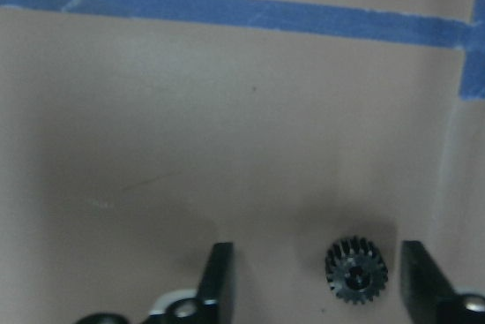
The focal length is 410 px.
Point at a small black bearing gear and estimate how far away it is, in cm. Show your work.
Location: (355, 267)
Endpoints: (342, 239), (368, 300)
Apparent span = √((368 - 342)² + (300 - 239)²) = 66 px
Real span ≈ 2.3 cm
Distance = focal length · real span / apparent span = 410 · 2.3 / 66 = 14.3 cm
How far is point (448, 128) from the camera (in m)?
0.145
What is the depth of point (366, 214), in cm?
15.1
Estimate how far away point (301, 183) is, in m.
0.149
